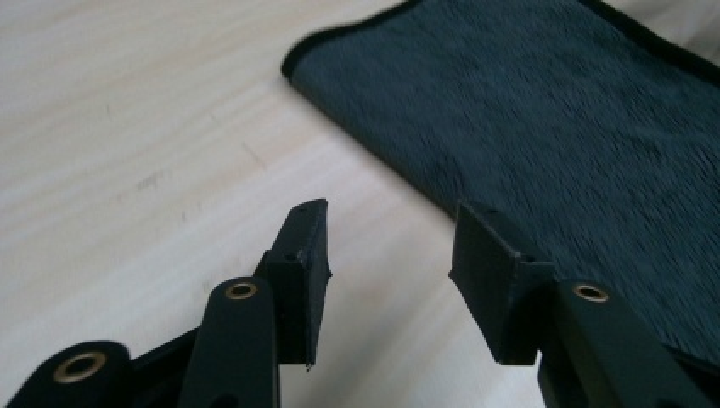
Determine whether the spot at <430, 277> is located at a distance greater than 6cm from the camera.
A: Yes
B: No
A
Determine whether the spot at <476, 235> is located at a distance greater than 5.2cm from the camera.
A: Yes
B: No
A
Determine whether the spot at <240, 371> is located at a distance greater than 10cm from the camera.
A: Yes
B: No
B
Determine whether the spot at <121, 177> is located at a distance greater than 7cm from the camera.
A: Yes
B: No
A
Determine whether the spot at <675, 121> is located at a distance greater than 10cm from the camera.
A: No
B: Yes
B
